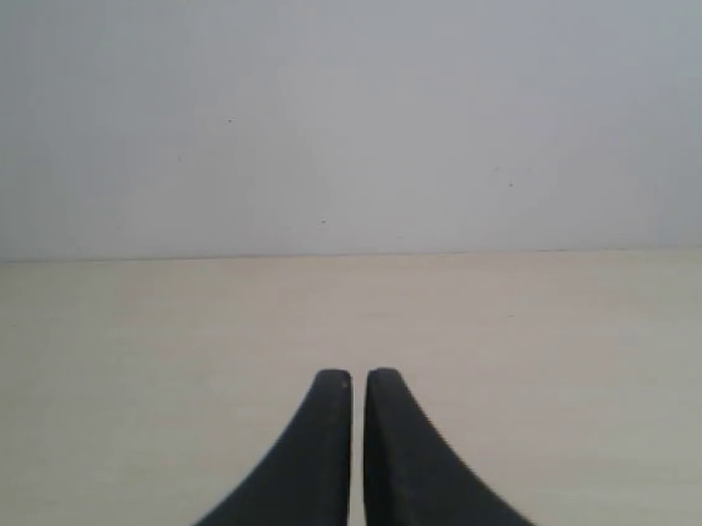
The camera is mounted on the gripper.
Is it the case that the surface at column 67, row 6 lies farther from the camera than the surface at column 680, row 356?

Yes

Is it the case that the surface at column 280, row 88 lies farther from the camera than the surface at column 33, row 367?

Yes

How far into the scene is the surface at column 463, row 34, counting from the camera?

59.8 cm

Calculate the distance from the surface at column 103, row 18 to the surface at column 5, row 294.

30.5 cm

